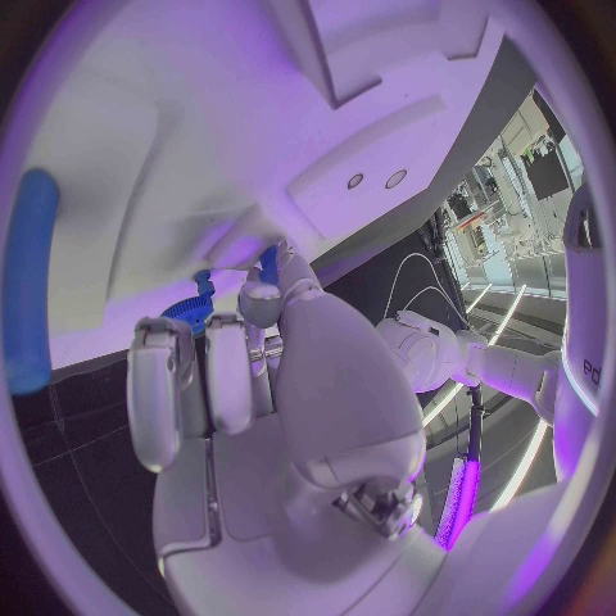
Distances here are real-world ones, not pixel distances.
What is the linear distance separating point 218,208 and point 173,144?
0.041 meters

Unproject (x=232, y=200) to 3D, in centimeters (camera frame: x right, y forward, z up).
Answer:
(-3.7, 8.1, 4.6)

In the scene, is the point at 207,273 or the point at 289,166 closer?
the point at 289,166

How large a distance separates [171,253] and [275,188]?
0.070m

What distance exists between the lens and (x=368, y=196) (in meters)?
0.133

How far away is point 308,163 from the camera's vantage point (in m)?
0.084

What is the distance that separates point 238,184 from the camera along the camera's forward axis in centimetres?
7.3

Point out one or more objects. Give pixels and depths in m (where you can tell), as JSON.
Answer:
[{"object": "long blue peg", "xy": [30, 284]}, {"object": "gear", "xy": [190, 312], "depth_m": 0.152}]

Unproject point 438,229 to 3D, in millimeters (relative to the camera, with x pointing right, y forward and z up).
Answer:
(524, 516, 243)

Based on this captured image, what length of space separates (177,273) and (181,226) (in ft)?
0.147

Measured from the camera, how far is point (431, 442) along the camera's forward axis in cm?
223.9

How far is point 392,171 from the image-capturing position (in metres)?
0.108

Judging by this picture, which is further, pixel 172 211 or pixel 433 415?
pixel 433 415

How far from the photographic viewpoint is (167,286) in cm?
11.1

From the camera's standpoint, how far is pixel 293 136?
0.209 ft

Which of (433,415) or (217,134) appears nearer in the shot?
(217,134)

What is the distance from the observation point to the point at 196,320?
164 mm

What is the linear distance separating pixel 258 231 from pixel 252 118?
0.216ft
